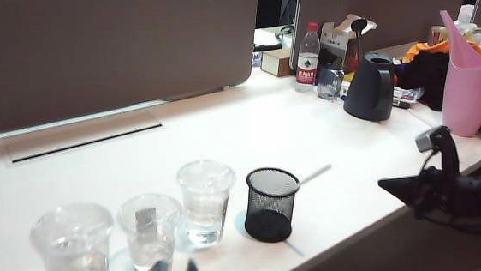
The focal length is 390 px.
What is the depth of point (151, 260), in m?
0.55
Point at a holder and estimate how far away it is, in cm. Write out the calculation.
Position in the image: (271, 202)
Endpoints: (270, 242), (274, 168)
Size in pixels = √((274 − 270)² + (242 − 168)²) = 74 px
Actual size ≈ 12.6 cm
Depth = focal length × actual size / size in pixels = 390 × 12.6 / 74 = 66.4 cm
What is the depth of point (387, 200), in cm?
79.7
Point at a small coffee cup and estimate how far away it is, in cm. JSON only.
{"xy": [149, 231], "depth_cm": 53.4}
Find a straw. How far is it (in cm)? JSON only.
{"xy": [315, 173], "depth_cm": 79.4}
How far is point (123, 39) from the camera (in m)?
1.03
